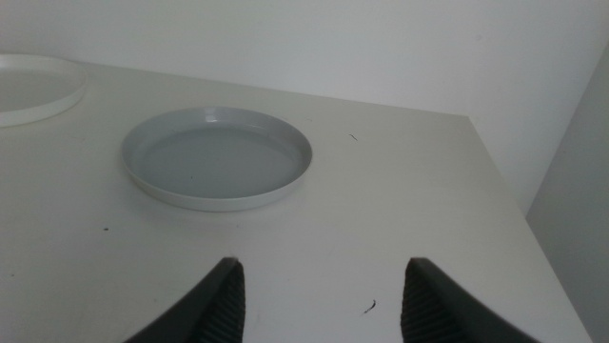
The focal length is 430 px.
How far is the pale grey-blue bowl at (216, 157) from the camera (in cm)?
41.4
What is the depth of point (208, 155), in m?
0.448
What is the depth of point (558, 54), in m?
0.570
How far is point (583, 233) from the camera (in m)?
0.558
